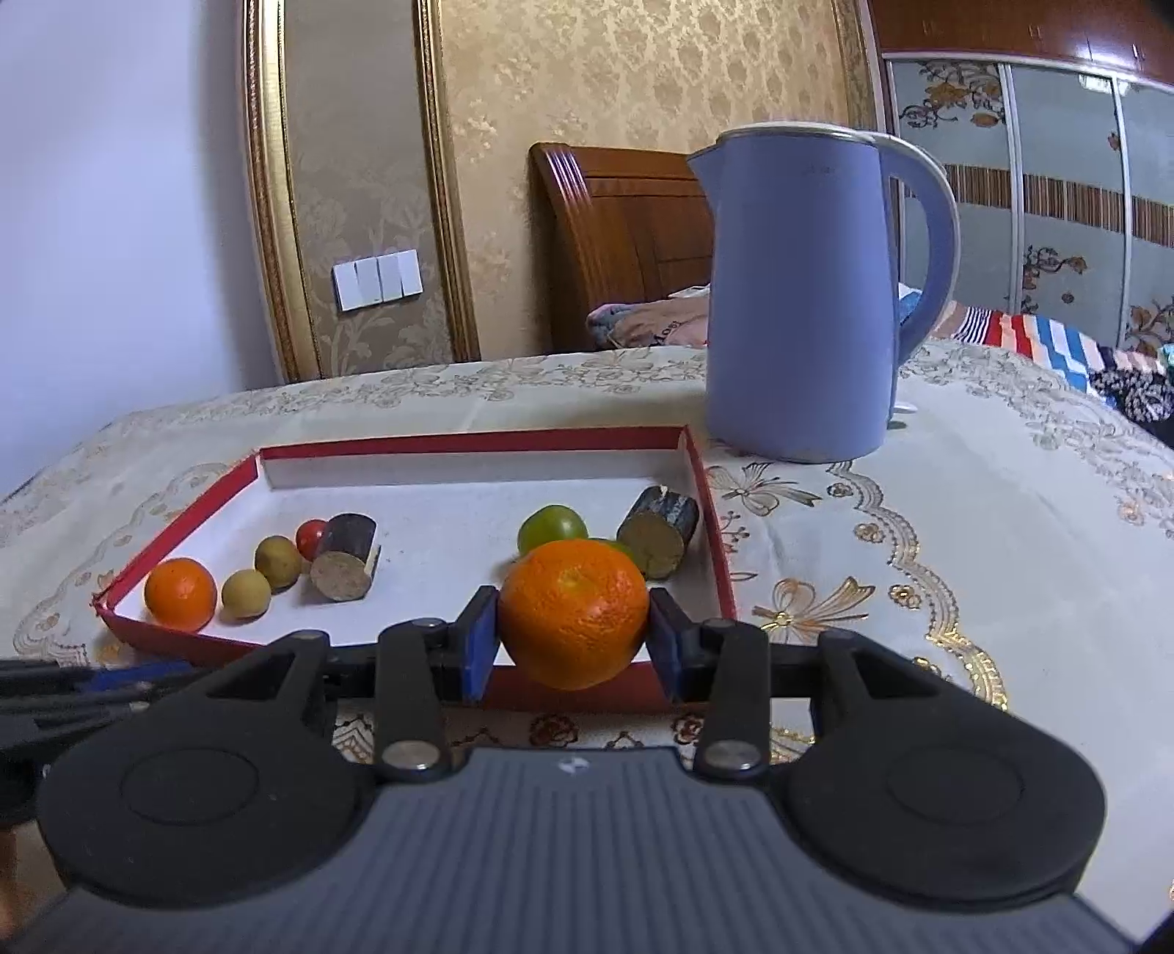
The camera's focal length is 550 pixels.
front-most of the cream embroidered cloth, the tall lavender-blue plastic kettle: the cream embroidered cloth
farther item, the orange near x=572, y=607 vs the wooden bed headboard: the wooden bed headboard
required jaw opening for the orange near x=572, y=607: 36 mm
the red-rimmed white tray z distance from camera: 344 mm
